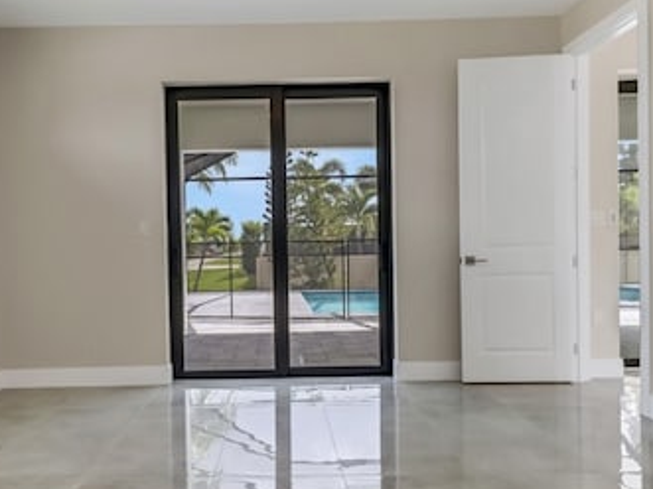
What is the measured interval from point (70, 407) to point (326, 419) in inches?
66.0

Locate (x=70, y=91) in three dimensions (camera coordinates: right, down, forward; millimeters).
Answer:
(-1902, -1128, 4965)

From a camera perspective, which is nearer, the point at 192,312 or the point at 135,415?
the point at 135,415

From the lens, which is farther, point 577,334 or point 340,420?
point 577,334

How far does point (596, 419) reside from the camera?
4010 millimetres

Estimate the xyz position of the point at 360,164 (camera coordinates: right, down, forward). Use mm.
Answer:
(247, -612, 5354)

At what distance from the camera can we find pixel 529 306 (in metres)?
4.98

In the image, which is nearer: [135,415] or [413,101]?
[135,415]

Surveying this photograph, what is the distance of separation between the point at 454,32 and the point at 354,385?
8.82 ft

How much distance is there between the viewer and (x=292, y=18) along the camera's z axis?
5.00 metres

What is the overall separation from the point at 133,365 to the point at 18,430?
1.34m

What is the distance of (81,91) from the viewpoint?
196 inches

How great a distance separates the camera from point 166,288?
502 centimetres

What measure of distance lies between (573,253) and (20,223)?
158 inches

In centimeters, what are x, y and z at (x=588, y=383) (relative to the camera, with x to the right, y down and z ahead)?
(184, 99, 497)

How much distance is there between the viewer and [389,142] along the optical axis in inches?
207

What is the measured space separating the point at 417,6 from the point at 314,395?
2.77m

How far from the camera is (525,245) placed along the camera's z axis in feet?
16.4

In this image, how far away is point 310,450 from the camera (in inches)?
131

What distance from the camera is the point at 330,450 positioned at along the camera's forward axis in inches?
131

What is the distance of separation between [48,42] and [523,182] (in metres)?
3.59
